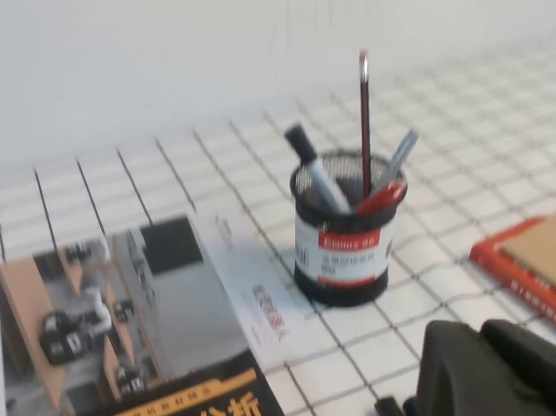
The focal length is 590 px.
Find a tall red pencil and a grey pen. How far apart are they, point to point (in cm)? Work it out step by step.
Tall red pencil: at (366, 157), depth ≈ 44.5 cm
Grey pen: at (407, 145), depth ≈ 45.6 cm
Difference across the image ≈ 3.5 cm
Depth difference = 45.6 - 44.5 = 1.1 cm
Total distance = √(difference across the image² + depth difference²) = √(3.5² + 1.1²) = 3.7 cm
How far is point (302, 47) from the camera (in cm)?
75.3
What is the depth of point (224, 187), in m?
0.67
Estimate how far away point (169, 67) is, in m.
0.70
